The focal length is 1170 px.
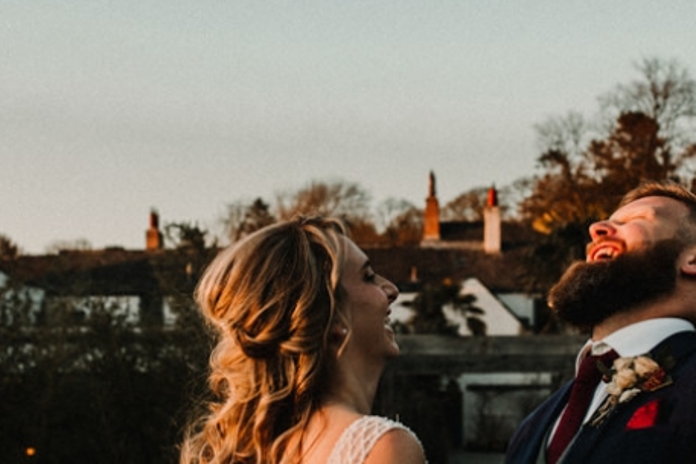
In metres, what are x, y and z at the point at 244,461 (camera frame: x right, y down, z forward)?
(-0.21, 0.46, 2.32)

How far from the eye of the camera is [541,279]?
2519cm

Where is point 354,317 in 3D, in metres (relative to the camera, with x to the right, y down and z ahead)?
(0.01, 0.17, 2.31)

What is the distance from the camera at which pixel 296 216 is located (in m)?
2.41

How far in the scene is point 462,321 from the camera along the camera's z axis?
33.2 meters

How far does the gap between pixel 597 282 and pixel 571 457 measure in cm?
39

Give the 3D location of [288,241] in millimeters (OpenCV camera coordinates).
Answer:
(-118, 19, 2315)

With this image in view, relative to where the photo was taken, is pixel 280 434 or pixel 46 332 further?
pixel 46 332

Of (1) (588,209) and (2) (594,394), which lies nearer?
(2) (594,394)

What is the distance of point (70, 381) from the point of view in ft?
30.8

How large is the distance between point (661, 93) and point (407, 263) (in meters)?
11.9

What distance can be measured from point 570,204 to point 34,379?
73.4ft

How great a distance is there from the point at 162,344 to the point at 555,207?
2214 cm

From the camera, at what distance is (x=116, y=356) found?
30.7 ft

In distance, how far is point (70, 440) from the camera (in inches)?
360

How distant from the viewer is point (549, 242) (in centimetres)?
2450

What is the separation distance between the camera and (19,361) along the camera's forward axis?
9.46m

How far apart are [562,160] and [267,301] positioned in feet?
97.3

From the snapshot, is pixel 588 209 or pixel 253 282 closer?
pixel 253 282

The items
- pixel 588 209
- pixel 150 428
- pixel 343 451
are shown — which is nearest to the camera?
pixel 343 451

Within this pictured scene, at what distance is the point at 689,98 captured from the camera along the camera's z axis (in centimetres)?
3014

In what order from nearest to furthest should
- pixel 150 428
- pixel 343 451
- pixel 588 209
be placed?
pixel 343 451, pixel 150 428, pixel 588 209

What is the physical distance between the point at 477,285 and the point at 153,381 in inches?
1108
